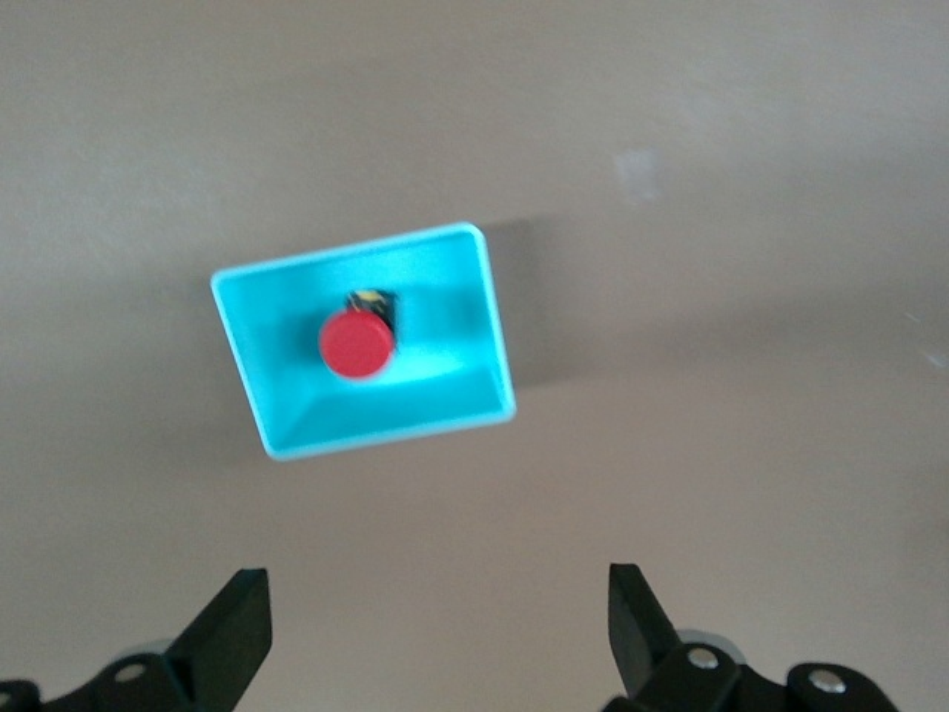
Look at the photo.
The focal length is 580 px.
Along the gripper's pointing direction, would the red button at <358, 344> lie beyond a 30 cm advance? Answer: Nope
Left of the end effector or right of it, where's the red button at <358, 344>? Answer: Left
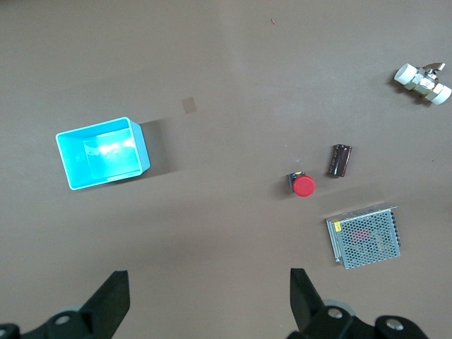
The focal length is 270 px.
Along the gripper's pointing direction, would the red button at <304, 186> lie beyond a 67 cm advance? Answer: Nope
Left of the end effector or right of it, where's the red button at <304, 186>? Answer: Right
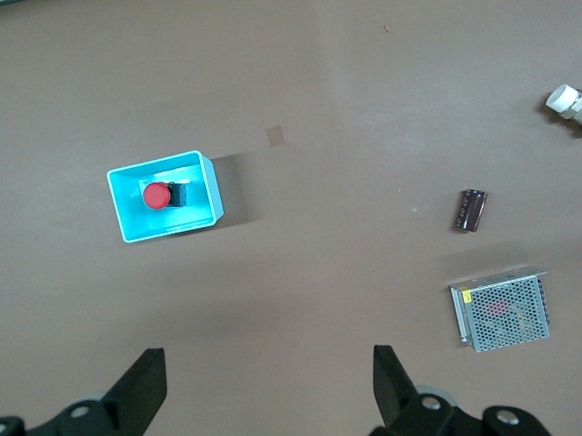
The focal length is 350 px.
Along the gripper's pointing direction, would the red button at <156, 193> lie beyond a 80 cm advance? Answer: Nope
Left of the end effector or right of it, where's the red button at <156, 193>? Answer: Left
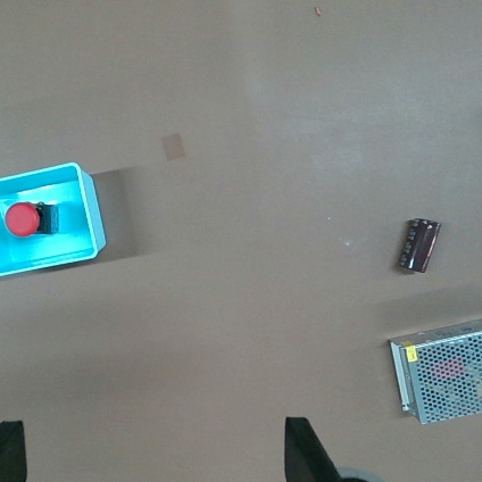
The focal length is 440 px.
Along the gripper's pointing direction, would the red button at <21, 217> lie beyond a 20 cm advance? Answer: Yep
Left of the end effector or right of it, where's the red button at <21, 217>? Answer: Left
